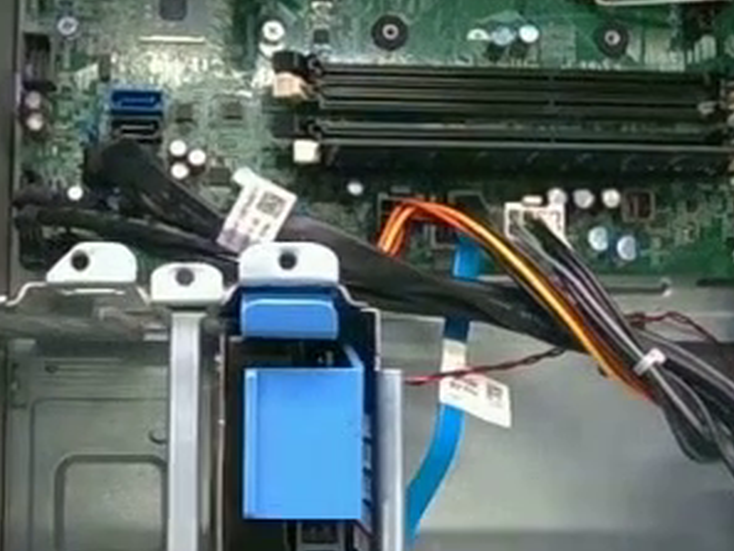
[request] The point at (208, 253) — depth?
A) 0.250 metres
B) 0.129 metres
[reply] A
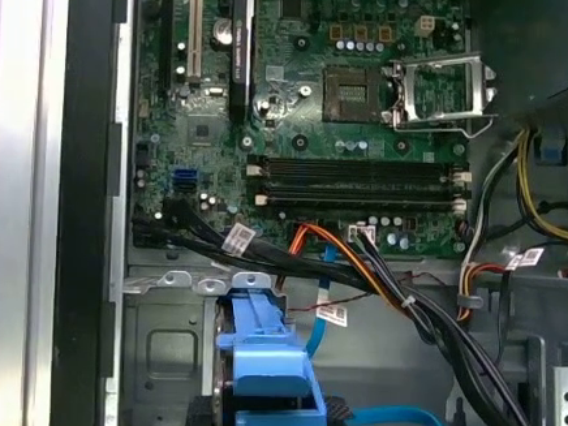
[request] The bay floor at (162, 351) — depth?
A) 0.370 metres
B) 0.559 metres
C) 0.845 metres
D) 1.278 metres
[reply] A
